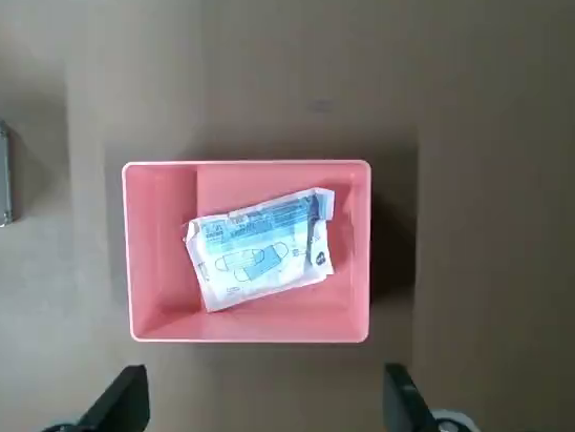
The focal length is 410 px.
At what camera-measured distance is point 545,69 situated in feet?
1.95

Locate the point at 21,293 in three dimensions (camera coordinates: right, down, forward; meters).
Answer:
(-0.430, 0.126, 0.652)

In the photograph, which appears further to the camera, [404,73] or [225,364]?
[225,364]

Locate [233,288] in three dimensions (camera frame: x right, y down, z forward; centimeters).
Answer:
(-8.2, 11.1, 62.0)

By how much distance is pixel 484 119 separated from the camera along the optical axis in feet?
1.98

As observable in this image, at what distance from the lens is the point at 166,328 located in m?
0.58

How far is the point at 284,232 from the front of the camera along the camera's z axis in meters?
0.60

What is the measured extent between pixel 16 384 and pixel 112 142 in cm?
43.3

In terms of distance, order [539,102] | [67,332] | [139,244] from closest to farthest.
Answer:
1. [139,244]
2. [539,102]
3. [67,332]

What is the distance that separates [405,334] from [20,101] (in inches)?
27.51

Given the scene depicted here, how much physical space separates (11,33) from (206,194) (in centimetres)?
38.0

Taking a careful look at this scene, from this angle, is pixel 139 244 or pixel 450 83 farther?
pixel 450 83

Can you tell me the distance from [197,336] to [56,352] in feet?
0.94

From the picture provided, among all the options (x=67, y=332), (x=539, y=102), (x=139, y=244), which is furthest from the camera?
(x=67, y=332)

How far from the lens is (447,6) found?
0.59m

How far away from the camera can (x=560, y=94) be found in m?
0.60

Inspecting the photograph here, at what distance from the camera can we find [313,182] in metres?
0.62

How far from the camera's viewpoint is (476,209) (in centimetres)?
61.6

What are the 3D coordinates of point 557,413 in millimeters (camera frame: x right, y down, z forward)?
(435, 318, 637)

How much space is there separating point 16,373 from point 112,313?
0.20 meters

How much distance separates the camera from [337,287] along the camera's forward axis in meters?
0.63

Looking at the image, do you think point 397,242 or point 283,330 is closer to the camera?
point 283,330

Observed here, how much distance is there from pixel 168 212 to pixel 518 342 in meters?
0.59
